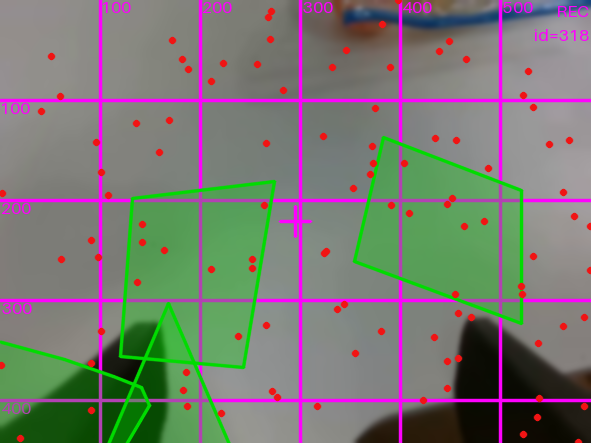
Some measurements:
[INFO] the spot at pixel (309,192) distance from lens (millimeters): 442
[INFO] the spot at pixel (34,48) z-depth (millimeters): 509
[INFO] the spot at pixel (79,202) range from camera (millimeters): 426
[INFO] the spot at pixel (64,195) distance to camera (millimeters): 429
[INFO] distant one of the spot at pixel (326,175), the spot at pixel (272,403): spot at pixel (326,175)
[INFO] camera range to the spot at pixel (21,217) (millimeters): 417
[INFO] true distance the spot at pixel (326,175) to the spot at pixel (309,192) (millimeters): 22
